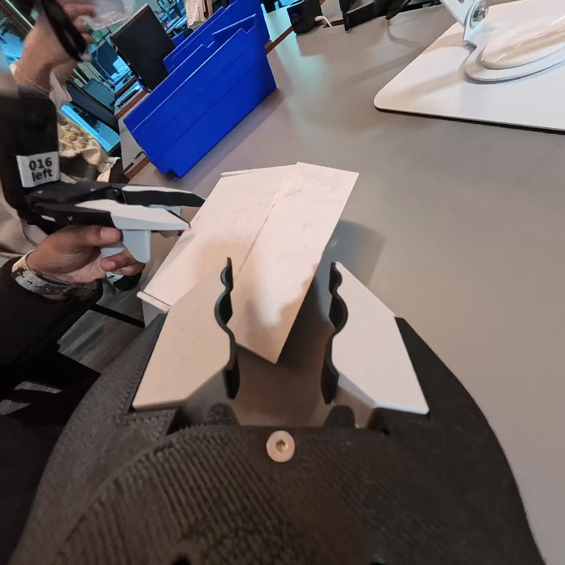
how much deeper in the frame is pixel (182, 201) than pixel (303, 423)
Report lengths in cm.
approx. 11.9 centimetres

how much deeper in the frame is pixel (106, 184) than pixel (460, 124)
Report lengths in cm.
approx. 5.3 centimetres

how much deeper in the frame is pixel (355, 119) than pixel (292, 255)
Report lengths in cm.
approx. 12.8 centimetres

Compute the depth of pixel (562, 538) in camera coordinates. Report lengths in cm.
approx. 9.0 centimetres

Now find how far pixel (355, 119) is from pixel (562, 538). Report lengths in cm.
approx. 35.9 centimetres

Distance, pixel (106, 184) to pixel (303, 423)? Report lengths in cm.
approx. 31.0 centimetres

